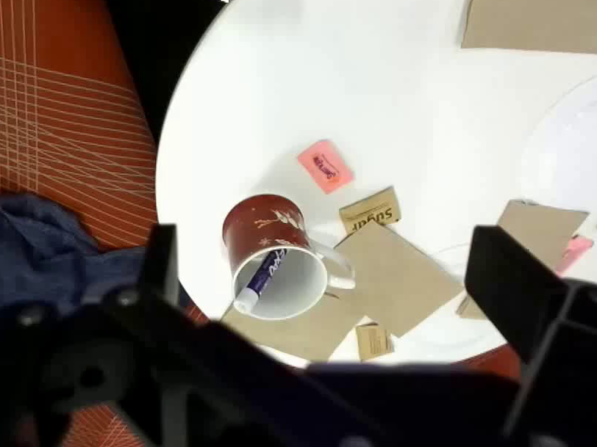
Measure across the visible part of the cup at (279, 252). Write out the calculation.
Real size ≈ 12.6 cm
Endpoints: (252, 197), (307, 309)
Size in the image = √((307 − 252)² + (309 − 197)²) = 125 px
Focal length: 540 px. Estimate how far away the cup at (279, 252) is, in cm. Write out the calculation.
Distance = focal length × real size / size in the image = 540 × 12.6 / 125 = 54.4 cm
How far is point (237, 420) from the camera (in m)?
0.08
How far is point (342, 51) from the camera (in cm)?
49.7
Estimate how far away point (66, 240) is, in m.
0.88
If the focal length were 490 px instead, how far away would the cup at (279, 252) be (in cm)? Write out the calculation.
Distance = focal length × real size / size in the image = 490 × 12.6 / 125 = 49.4 cm
